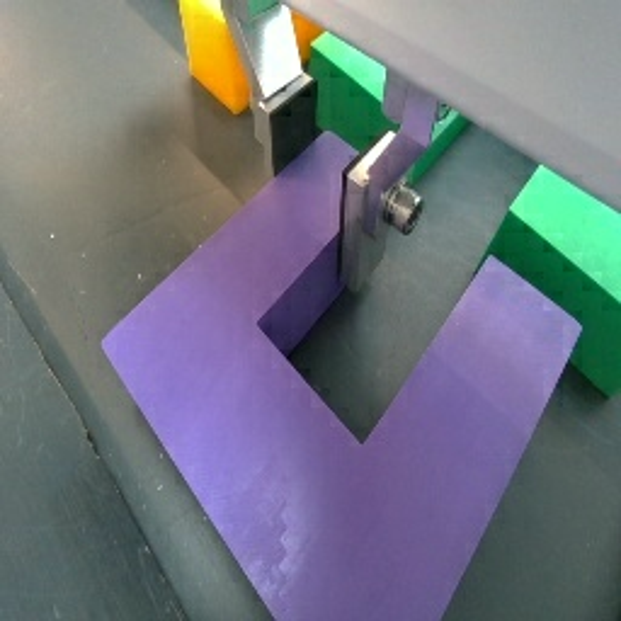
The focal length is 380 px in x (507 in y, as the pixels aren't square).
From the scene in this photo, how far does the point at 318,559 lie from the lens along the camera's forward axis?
9.4 centimetres

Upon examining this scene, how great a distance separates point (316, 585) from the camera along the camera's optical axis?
3.61 inches

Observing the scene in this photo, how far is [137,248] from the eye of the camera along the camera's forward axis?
0.522ft

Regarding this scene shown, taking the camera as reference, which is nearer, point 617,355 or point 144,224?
point 617,355

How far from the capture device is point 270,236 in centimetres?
14.0

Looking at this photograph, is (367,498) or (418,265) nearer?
(367,498)

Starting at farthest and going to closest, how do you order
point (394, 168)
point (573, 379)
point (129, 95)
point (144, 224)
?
point (129, 95) → point (144, 224) → point (573, 379) → point (394, 168)

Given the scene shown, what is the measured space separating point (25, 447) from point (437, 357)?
12.3 cm

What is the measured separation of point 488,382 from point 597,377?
0.06 metres

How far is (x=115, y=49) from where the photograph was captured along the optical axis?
8.38 inches

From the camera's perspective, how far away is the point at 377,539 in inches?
3.77

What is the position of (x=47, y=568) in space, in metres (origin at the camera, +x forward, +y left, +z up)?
(0.092, 0.063, -0.048)

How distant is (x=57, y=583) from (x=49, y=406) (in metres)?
0.04

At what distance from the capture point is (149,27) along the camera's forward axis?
0.22m

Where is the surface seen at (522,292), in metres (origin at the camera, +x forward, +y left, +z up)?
(0.128, -0.075, 0.005)

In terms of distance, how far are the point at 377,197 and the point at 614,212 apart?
0.294ft

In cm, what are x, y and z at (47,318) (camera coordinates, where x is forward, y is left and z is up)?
(14.5, 9.9, -0.3)

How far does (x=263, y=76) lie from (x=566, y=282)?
0.12 metres

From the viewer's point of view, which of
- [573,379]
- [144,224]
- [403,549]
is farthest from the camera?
[144,224]

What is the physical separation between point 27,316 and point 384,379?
0.14 metres

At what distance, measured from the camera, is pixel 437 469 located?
0.10m

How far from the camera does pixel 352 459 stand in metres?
0.10

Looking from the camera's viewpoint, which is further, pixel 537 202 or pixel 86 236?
pixel 86 236
